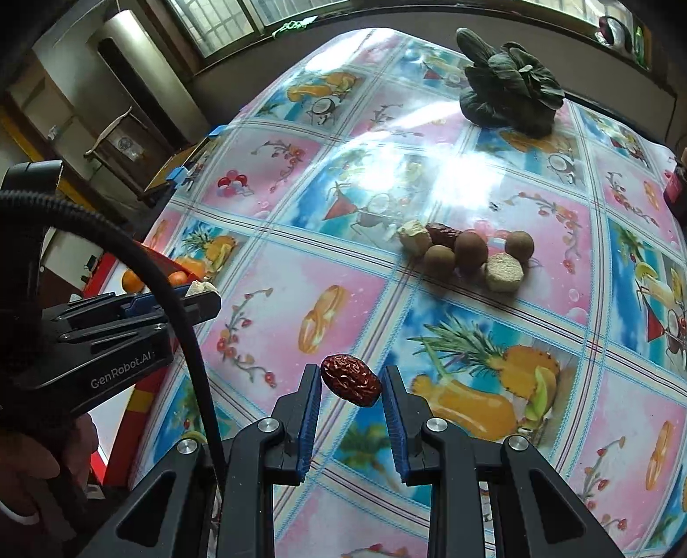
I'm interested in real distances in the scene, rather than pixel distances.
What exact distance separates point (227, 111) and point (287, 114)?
1700 mm

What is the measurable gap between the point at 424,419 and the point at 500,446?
0.03 metres

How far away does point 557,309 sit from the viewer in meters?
0.14

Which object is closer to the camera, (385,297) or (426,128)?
(385,297)

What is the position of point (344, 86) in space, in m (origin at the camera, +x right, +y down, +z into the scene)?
(0.001, -0.274, 0.314)

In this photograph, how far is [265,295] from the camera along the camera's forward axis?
219 mm

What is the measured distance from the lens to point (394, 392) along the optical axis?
9.0cm

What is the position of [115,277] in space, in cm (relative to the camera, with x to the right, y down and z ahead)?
(-35.8, -1.3, 31.6)

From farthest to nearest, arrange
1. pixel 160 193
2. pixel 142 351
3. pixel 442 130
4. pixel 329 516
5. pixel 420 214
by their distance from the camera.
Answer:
pixel 160 193, pixel 442 130, pixel 420 214, pixel 329 516, pixel 142 351

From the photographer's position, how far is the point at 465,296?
169 mm

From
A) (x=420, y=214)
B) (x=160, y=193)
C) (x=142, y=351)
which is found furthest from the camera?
(x=160, y=193)

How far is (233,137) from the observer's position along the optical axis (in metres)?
0.33

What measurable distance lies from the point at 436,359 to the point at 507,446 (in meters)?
0.10

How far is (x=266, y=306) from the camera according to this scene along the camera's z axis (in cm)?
21.3

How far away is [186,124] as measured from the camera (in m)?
1.41

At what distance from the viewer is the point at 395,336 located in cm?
17.1

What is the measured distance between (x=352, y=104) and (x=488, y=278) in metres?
0.29

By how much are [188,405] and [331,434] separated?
13.3 centimetres

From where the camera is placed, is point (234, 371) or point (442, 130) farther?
point (442, 130)

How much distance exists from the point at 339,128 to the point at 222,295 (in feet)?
0.79

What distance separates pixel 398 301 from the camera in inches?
7.15

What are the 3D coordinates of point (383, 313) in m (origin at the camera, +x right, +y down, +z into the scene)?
(0.027, 0.023, 0.180)

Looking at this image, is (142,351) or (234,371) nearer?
(142,351)
